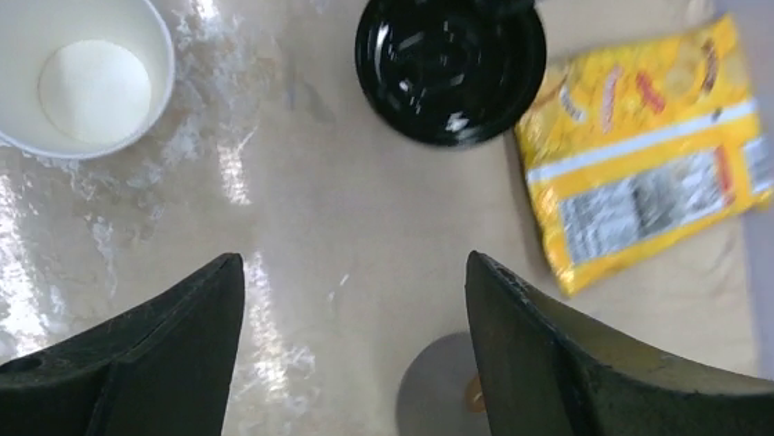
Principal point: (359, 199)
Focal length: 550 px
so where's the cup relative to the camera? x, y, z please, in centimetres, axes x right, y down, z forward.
(-17.3, -8.7, 31.4)
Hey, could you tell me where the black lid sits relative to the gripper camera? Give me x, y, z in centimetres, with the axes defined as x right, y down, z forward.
(4.4, -6.1, 26.5)
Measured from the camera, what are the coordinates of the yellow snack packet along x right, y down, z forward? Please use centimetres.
(21.7, -4.4, 41.4)
